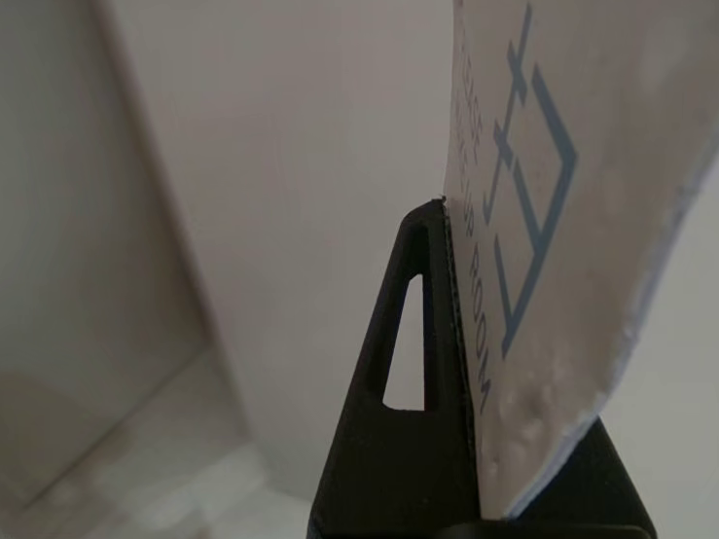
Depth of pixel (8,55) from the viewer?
75.0 centimeters.
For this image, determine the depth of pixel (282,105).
40.3 centimeters.
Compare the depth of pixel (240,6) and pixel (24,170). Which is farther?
Pixel (24,170).
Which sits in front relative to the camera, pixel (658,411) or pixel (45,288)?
Pixel (658,411).
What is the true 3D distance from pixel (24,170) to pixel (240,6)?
58.3 centimeters.
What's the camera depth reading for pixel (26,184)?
82.5 centimeters.
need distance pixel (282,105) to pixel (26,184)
56.8 centimeters.
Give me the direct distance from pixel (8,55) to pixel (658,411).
79.1 centimeters.
